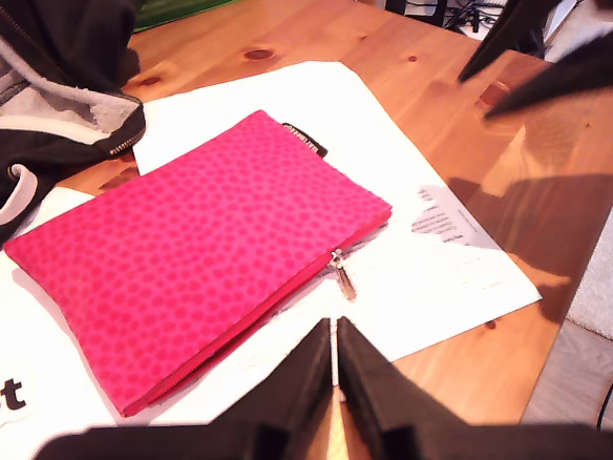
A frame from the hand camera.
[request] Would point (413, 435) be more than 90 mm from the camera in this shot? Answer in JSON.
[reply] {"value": false}
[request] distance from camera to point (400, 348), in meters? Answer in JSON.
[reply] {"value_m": 0.277}
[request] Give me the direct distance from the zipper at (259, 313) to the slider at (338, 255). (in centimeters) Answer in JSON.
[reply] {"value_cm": 6.2}
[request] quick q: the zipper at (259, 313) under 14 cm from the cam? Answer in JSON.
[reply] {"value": false}
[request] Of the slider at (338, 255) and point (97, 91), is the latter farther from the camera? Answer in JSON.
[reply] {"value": true}
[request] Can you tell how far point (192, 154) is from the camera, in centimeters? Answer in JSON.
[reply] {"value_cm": 33.4}
